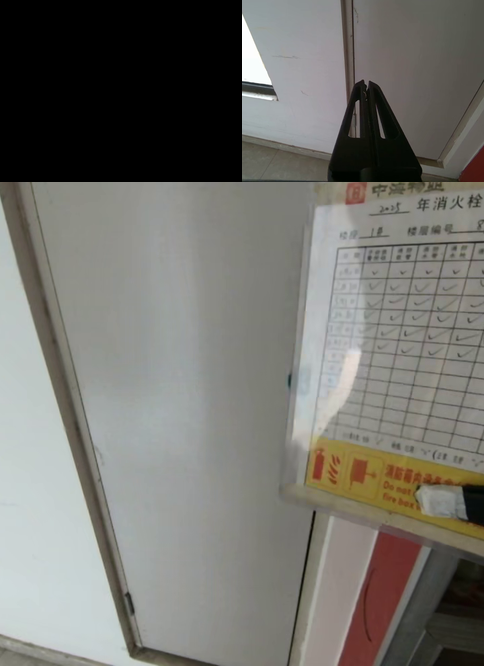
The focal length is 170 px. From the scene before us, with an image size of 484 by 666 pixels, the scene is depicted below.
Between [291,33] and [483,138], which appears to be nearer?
[291,33]

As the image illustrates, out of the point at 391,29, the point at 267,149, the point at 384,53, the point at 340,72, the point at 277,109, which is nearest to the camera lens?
the point at 391,29

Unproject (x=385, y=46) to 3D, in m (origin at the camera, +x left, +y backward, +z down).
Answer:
(-0.081, -0.640, -0.163)

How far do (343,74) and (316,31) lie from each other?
19.9cm

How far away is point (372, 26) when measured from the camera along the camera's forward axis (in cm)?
60.2

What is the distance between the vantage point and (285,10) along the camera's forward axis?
580 millimetres

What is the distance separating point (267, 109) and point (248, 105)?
12.6 centimetres

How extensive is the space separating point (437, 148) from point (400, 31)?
68.6 centimetres

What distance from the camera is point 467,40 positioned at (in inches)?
22.78

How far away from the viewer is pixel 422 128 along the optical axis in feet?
2.879

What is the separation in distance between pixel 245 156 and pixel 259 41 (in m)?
0.980

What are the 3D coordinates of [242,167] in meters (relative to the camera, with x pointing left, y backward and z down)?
(0.850, -1.145, 0.541)

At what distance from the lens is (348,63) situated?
71.4 cm

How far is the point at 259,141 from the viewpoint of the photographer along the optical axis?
4.080ft

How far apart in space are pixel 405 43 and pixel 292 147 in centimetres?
104.2

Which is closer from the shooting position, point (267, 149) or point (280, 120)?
point (280, 120)

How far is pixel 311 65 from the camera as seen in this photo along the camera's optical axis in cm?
71.6

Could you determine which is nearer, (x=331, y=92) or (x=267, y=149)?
(x=331, y=92)

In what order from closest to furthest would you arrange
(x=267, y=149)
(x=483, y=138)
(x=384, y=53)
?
(x=384, y=53) → (x=483, y=138) → (x=267, y=149)

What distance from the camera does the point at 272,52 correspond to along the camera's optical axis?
2.307ft

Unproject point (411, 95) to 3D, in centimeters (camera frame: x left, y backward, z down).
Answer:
(-20.8, -76.1, 1.8)

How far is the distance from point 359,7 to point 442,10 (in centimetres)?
25.3

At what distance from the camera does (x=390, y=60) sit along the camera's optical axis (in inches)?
26.49
